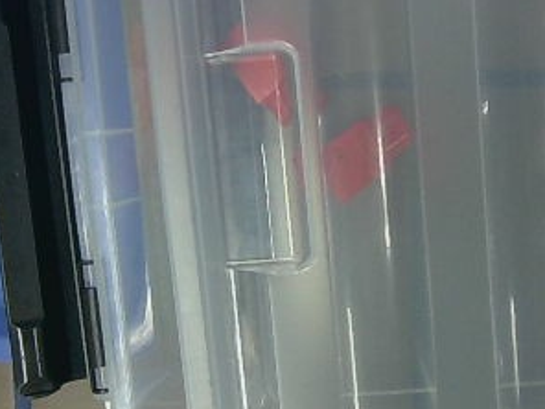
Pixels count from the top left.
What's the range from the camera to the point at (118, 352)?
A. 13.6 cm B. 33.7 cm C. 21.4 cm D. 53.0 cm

B

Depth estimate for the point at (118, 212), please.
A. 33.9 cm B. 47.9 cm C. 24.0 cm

A

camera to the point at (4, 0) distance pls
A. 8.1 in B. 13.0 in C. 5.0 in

B

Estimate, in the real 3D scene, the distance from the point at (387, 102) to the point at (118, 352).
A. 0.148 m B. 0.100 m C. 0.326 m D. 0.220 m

D

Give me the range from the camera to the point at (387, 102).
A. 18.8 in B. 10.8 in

A

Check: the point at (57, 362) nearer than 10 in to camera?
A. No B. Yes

A

